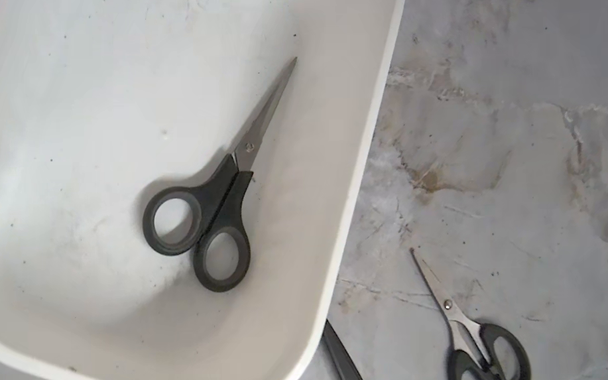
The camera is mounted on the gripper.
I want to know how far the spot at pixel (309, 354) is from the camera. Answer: Close to 0.186 metres.
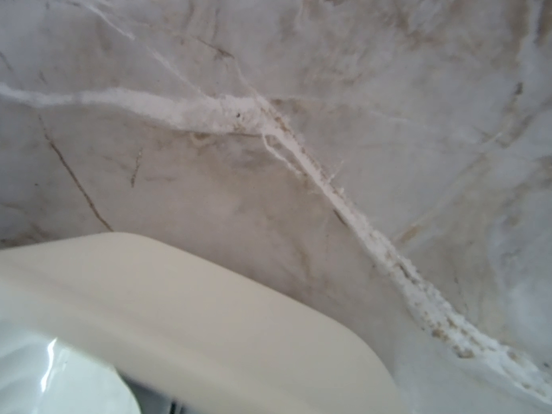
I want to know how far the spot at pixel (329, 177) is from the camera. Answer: Close to 0.099 metres.
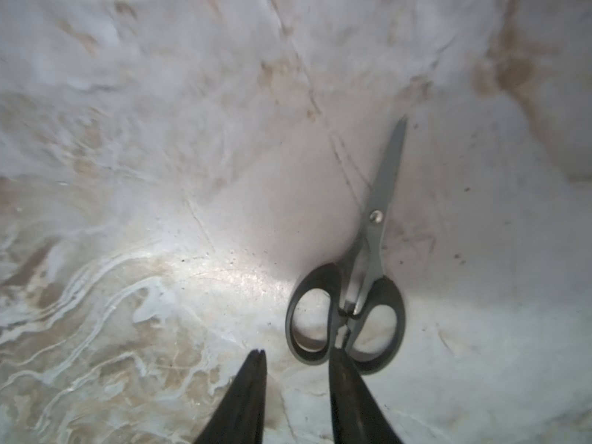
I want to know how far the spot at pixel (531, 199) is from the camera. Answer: Close to 0.110 metres.
